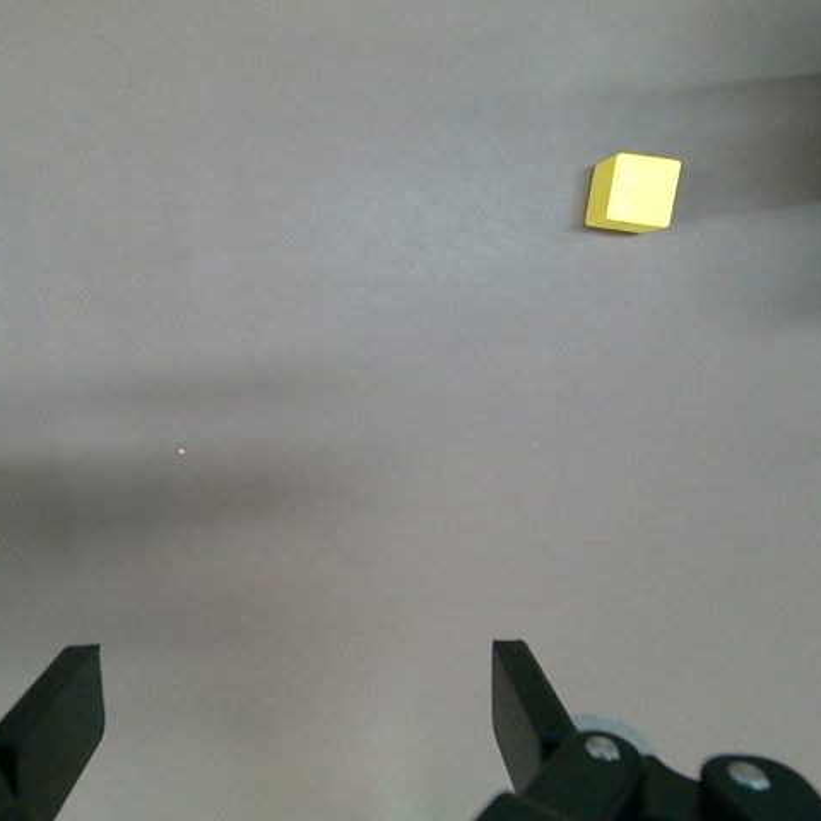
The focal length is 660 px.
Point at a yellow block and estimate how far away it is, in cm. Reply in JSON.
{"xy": [635, 187], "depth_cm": 49.3}
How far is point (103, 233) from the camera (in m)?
0.552
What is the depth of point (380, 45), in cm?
52.5
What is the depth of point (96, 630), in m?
0.613
